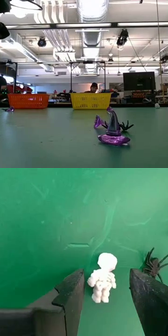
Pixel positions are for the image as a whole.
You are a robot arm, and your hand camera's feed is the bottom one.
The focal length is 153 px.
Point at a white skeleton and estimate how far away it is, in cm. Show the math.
Location: (102, 283)
Edge pixels: (101, 302), (103, 252)
Apparent size = √((103 − 101)² + (302 − 252)²) = 50 px
Actual size ≈ 3.7 cm
Depth = focal length × actual size / apparent size = 153 × 3.7 / 50 = 11.3 cm
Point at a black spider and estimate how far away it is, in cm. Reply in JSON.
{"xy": [154, 267], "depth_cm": 13.3}
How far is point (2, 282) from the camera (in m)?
0.09
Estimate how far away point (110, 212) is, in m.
0.11
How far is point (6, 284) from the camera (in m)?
0.09
